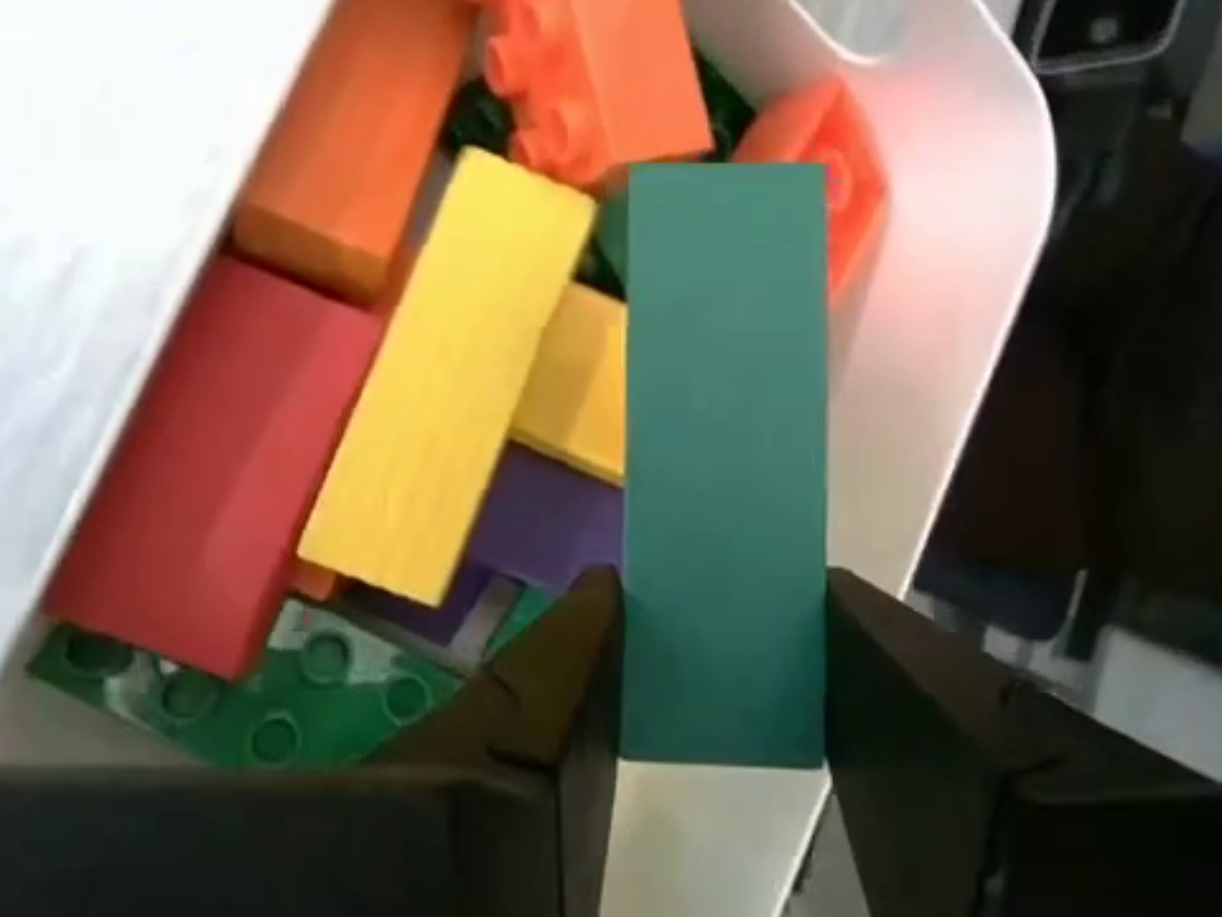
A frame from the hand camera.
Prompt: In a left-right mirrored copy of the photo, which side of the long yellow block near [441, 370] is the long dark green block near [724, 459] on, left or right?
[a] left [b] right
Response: [a]

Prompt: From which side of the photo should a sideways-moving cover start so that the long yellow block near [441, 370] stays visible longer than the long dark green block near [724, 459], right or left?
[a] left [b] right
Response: [b]

